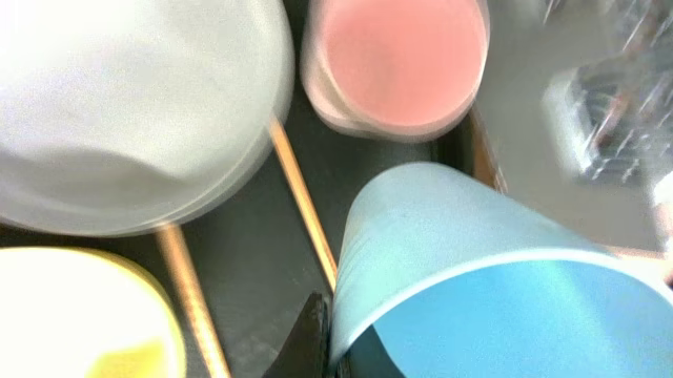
Operator: how far apart the spot at pixel (467, 114) and the spot at pixel (36, 255)
Measure in inches. Answer in a sentence.
Robot: The distance of the spot at pixel (467, 114) from the spot at pixel (36, 255) is about 9.9 in.
Operator: Is the spot at pixel (501, 338) farther from the camera than the spot at pixel (36, 255)? (yes/no)
Robot: No.
Operator: How distant is the spot at pixel (501, 338) from the spot at pixel (215, 101) in inches? Answer in a sentence.
Robot: The vector from the spot at pixel (215, 101) to the spot at pixel (501, 338) has a length of 6.7 in.
Operator: Can you tell how far the spot at pixel (215, 101) is from the camera in inches? Answer in a sentence.
Robot: From the viewpoint of this photo, the spot at pixel (215, 101) is 7.2 in away.
Operator: How far is the spot at pixel (68, 125) from where the picture was taken in inches? Answer in a sentence.
Robot: The spot at pixel (68, 125) appears at a camera distance of 6.5 in.
Operator: Determine whether the spot at pixel (216, 57) or the spot at pixel (467, 114) is closer to the camera. Answer in a sentence.
Robot: Comparing the spot at pixel (216, 57) with the spot at pixel (467, 114), the nearer to the camera is the spot at pixel (216, 57).
